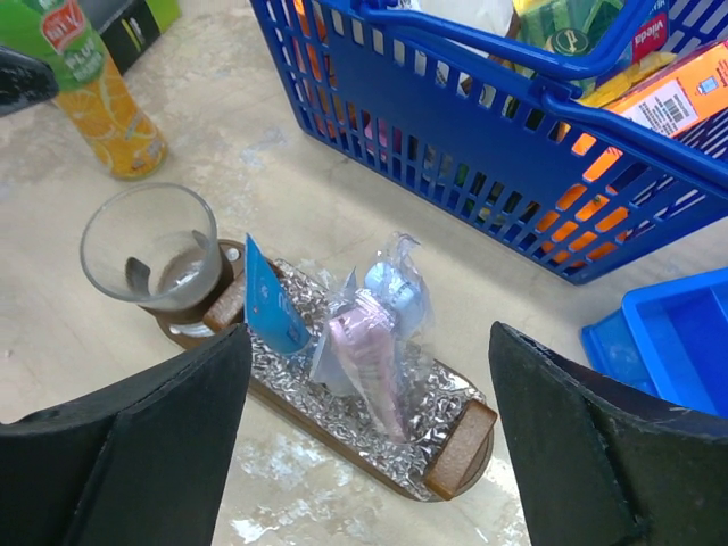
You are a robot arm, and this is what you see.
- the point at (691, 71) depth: 12.0 inches.
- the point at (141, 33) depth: 19.5 inches.
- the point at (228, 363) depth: 4.9 inches.
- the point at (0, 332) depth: 15.3 inches.
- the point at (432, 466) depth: 10.2 inches.
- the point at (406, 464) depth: 10.6 inches.
